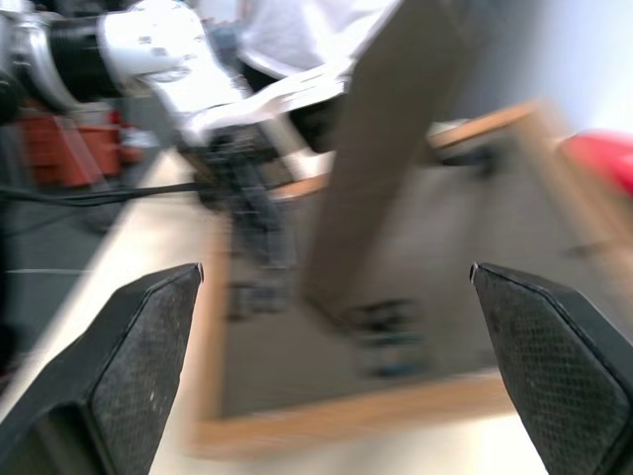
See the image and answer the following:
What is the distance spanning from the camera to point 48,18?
0.275m

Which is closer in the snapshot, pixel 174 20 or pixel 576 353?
pixel 576 353

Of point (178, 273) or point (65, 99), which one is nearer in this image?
point (178, 273)

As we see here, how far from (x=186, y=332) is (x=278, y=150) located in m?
0.154

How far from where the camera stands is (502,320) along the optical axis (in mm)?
86

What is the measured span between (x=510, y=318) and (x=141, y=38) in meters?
0.282

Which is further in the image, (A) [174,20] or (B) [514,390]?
(A) [174,20]

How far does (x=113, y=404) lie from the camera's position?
58 millimetres

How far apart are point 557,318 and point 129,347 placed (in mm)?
73

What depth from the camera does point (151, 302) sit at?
72mm

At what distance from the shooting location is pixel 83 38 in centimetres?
26.5

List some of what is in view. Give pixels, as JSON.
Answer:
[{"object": "back panel", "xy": [434, 297]}]

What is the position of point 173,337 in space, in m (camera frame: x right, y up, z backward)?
(-0.029, -0.021, -0.081)

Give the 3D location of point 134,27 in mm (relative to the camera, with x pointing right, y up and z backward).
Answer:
(-119, 141, -260)

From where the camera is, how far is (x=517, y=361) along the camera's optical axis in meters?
0.079

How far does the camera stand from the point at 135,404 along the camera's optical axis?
64 millimetres

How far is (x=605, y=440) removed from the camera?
58mm
